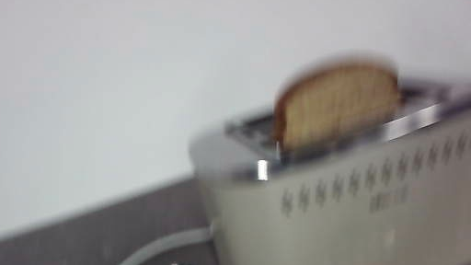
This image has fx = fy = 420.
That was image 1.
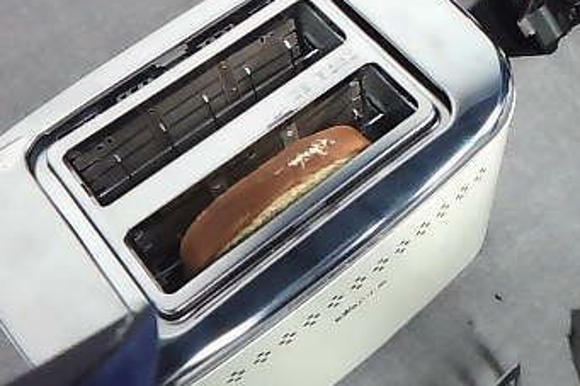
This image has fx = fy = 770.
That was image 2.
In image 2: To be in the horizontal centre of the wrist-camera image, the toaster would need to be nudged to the right.
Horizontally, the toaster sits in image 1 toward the right.
